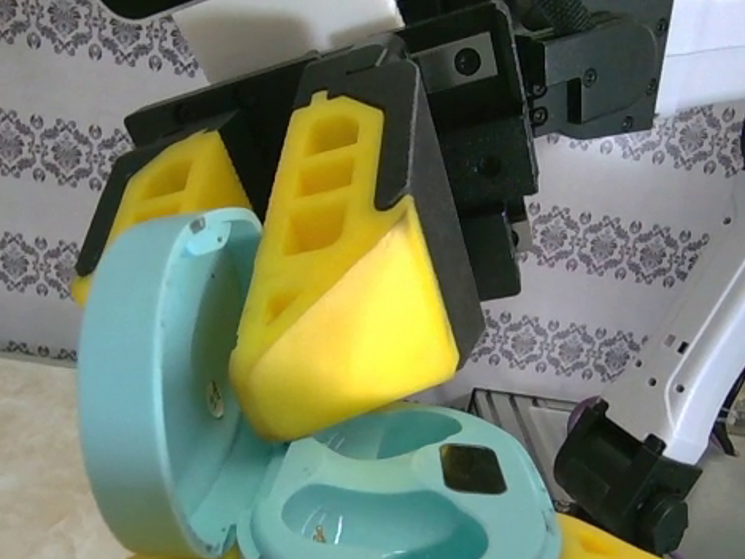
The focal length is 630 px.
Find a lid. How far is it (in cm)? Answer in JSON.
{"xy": [148, 402], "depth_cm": 5.9}
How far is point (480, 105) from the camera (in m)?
0.147
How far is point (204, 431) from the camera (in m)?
0.077
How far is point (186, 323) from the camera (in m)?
0.072
